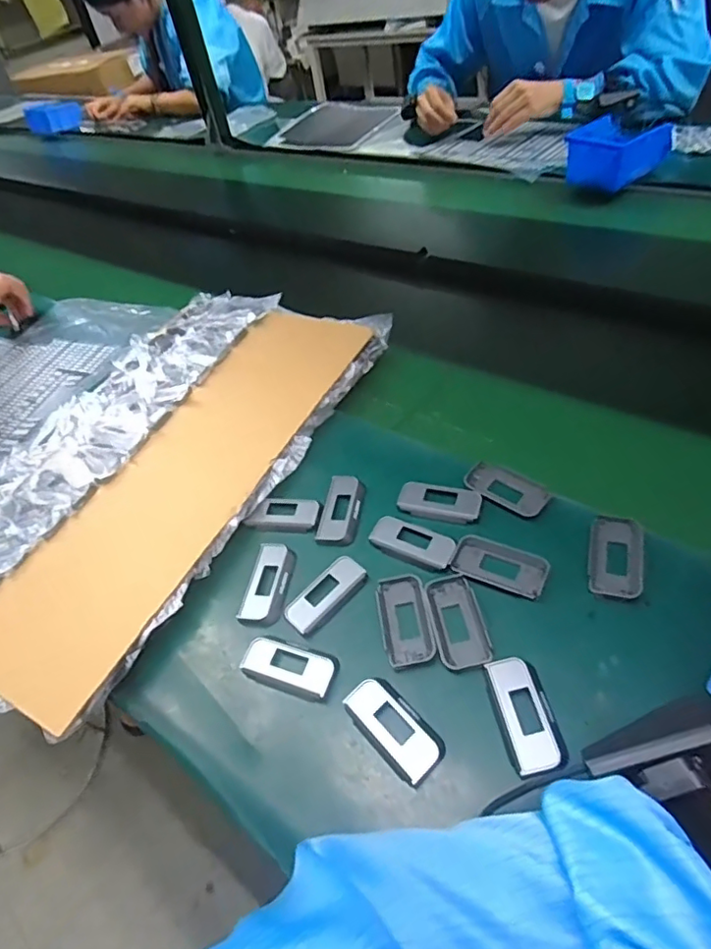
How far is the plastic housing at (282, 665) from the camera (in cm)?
44.2
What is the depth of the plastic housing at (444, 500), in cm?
51.7
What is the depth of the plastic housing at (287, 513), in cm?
54.4
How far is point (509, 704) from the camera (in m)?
0.383
